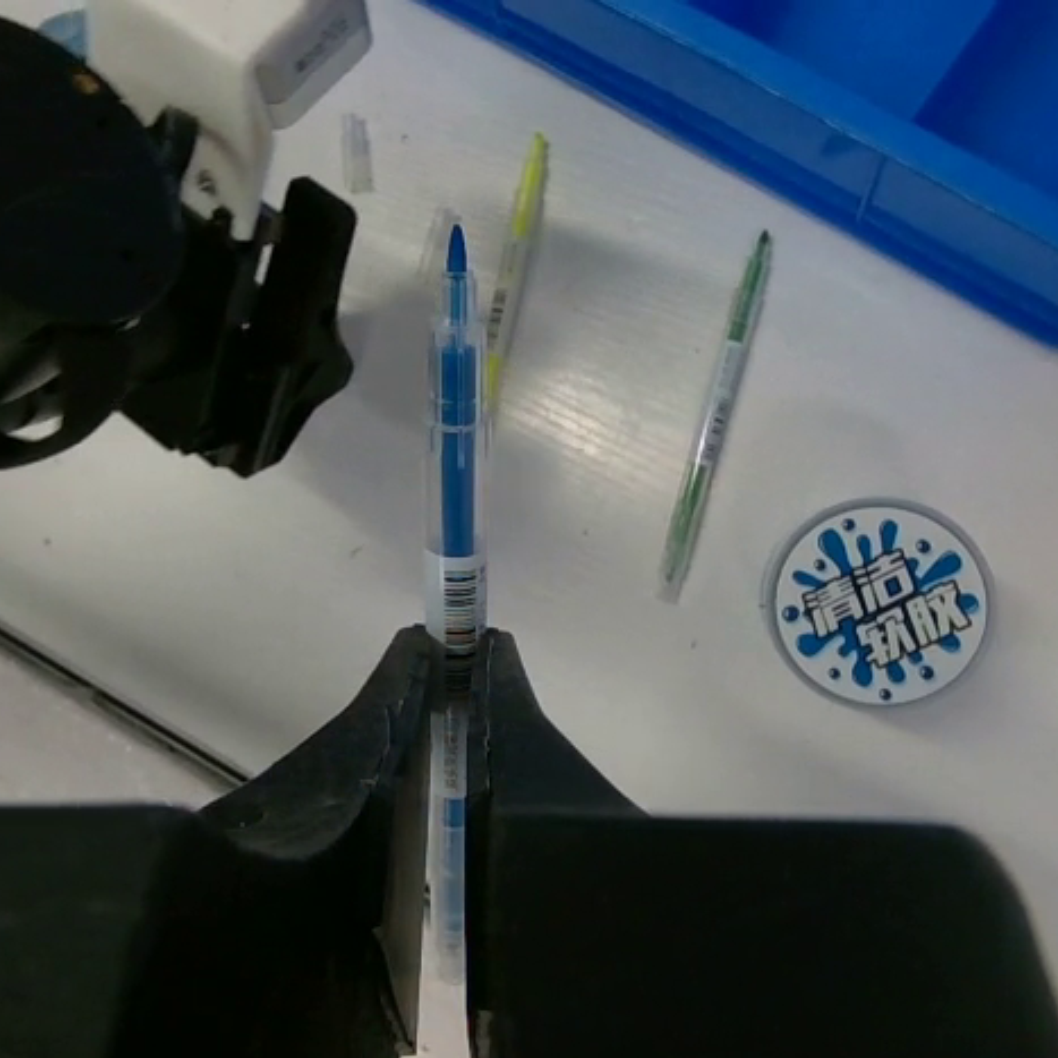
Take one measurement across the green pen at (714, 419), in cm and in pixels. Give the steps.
Physical span ≈ 14.5 cm
Endpoints: (664, 600), (767, 231)
Apparent span = √((767 − 664)² + (600 − 231)²) = 383 px
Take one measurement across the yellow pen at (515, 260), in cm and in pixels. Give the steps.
Physical span ≈ 10.4 cm
Endpoints: (487, 384), (544, 137)
Apparent span = √((544 − 487)² + (384 − 137)²) = 253 px
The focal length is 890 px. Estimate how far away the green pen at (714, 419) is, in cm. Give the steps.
Distance from the camera = focal length × physical span ÷ apparent span = 890 × 14.5 ÷ 383 = 33.7 cm
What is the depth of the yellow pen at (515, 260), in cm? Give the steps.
Distance from the camera = focal length × physical span ÷ apparent span = 890 × 10.4 ÷ 253 = 36.6 cm
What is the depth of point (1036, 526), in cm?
30.9
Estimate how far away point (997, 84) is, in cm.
31.4
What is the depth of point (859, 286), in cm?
32.8
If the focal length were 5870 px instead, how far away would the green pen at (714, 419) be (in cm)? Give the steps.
Distance from the camera = focal length × physical span ÷ apparent span = 5870 × 14.5 ÷ 383 = 222.2 cm
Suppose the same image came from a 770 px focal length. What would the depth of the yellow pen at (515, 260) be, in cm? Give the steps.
Distance from the camera = focal length × physical span ÷ apparent span = 770 × 10.4 ÷ 253 = 31.7 cm
